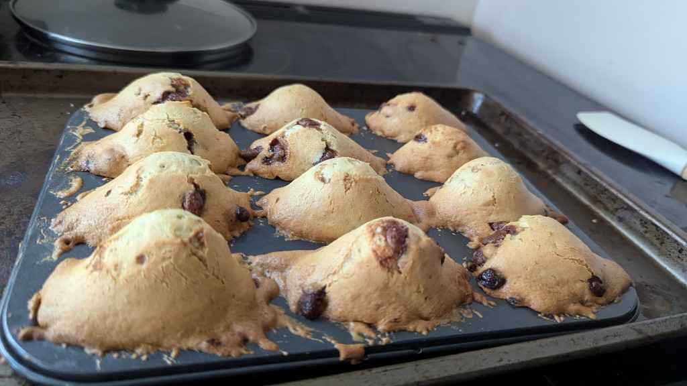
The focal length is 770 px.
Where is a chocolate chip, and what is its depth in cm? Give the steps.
Pixel: (392, 244)
Endpoints: (387, 269), (396, 221)
Span in pixels = √((396 − 387)² + (269 − 221)²) = 49 px
True span ≈ 1.6 cm
Depth = focal length × true span / span in pixels = 770 × 1.6 / 49 = 25.1 cm
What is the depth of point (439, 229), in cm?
31.3
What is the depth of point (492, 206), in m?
0.314
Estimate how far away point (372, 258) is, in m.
0.254
